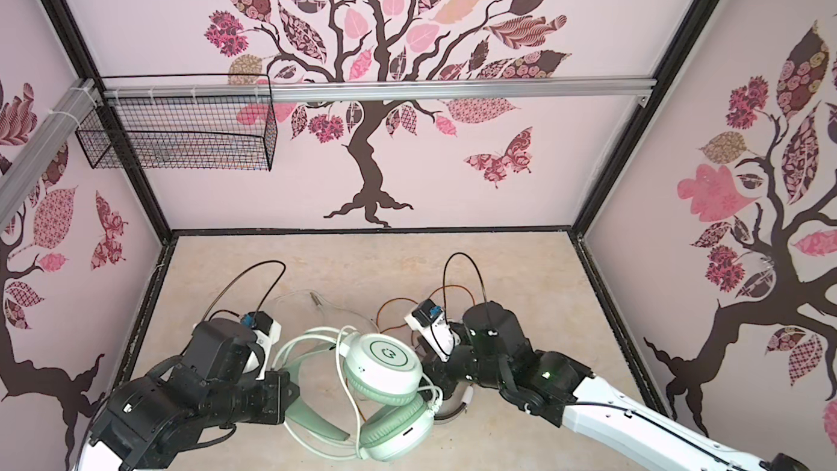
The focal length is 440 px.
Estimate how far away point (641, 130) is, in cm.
100.2
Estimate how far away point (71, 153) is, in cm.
85.4
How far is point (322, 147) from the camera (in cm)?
108.5
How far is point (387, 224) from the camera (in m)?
1.265
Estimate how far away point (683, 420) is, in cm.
91.4
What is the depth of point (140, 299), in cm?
115.2
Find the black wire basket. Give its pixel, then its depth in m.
(226, 134), 0.807 m
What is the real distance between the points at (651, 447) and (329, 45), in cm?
85.2
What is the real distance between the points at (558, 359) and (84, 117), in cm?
94.0
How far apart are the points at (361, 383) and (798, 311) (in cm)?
69.0
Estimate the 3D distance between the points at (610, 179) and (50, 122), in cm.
124.3
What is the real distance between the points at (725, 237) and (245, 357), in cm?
86.9
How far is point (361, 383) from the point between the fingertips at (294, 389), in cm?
18.1
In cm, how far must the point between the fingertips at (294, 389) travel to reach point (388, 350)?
19.0
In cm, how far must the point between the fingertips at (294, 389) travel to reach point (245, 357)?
19.6
